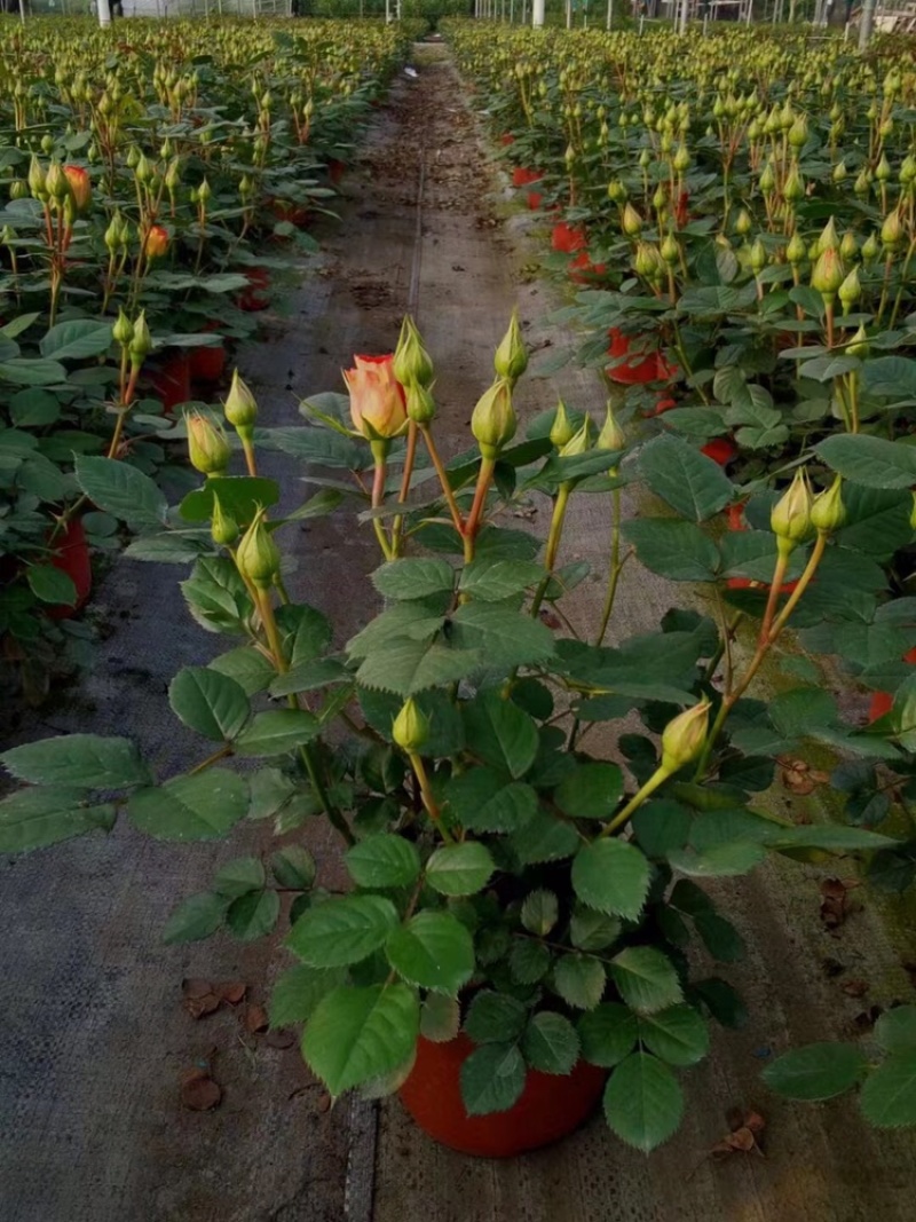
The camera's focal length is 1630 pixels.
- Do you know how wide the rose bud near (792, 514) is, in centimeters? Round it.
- About 2 centimeters
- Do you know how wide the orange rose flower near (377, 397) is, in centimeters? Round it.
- About 3 centimeters
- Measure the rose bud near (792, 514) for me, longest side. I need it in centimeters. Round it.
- About 4 centimeters
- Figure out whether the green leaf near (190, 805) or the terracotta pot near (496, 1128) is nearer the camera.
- The green leaf
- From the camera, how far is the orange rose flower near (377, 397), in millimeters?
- About 797 millimeters
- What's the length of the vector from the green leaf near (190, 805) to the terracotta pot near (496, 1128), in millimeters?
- About 391 millimeters
